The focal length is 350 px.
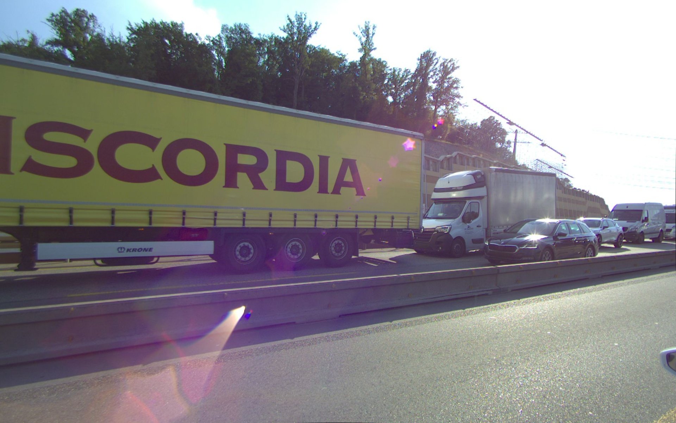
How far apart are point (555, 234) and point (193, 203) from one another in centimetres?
1038

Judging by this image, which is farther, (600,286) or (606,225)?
(606,225)

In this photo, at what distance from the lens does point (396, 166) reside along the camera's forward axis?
34.9 feet

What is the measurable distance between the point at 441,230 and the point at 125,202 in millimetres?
9562

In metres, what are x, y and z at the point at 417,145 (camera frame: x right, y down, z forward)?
(2.47, -2.12, 11.10)

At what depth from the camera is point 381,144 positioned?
10.3m

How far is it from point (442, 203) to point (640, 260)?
6318 mm

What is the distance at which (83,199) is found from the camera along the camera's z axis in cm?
662

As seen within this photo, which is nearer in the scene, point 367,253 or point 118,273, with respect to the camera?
point 118,273

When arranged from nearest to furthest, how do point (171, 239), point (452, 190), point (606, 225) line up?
point (171, 239), point (452, 190), point (606, 225)

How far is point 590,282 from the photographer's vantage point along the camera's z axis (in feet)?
25.6

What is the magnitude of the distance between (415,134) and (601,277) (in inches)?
242

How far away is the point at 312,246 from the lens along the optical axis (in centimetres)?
1174

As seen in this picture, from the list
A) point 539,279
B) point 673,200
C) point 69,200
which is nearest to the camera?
point 69,200

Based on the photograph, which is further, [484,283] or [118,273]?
[118,273]

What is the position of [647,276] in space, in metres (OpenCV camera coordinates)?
(7.81, 1.52, 8.82)

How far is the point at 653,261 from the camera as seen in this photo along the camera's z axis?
36.9ft

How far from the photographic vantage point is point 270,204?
856 cm

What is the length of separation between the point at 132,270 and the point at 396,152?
7676 millimetres

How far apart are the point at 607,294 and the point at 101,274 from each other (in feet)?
32.8

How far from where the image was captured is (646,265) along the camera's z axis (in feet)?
35.1

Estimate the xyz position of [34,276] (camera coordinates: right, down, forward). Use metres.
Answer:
(-6.46, 1.26, 7.32)

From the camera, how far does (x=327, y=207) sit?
9.40 meters
